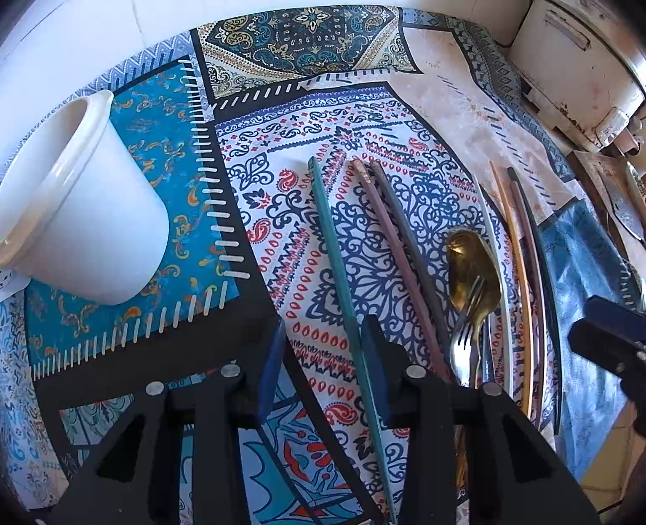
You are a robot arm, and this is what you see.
How much is the distance from the gold spoon seen at 475,264 to the teal chopstick seen at 336,256? A rough figure will do.

about 81mm

How much is the distance from the silver fork seen at 467,336 to the surface at 117,209? A rough figure will do.

about 190mm

How much is the distance from the surface at 294,345 to the surface at 427,243? A rough figure will do.

about 98mm

How much is the distance from the surface at 455,192 to the surface at 232,336? A rough figure will do.

about 175mm

How much is the distance from the surface at 226,226 to the surface at 417,440? A rough figure will do.

about 142mm

From this vantage point, how far off is the teal chopstick seen at 336,256? A rough figure will do.

about 141mm

Compute the depth of the silver fork seen at 467,336 in camera coordinates. A rough figure will do.

about 126mm

